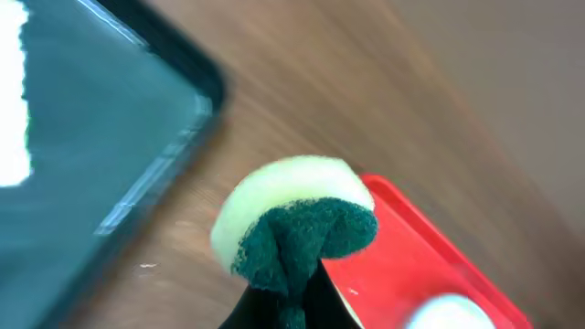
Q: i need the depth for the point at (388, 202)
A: Around 32.1cm.
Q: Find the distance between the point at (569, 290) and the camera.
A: Around 51.6cm.
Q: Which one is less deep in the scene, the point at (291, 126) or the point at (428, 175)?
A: The point at (291, 126).
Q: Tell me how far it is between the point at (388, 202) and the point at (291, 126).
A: Around 13.6cm.
